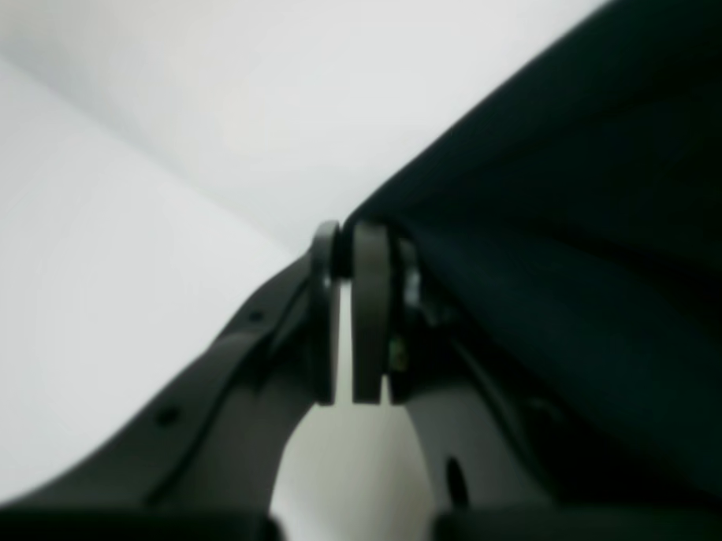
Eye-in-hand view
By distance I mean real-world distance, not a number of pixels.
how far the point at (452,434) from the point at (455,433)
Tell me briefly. That's roughly 2 mm.
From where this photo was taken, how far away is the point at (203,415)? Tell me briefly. I'd say 62 mm.
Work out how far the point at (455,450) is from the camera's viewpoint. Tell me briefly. It's 77 mm away.
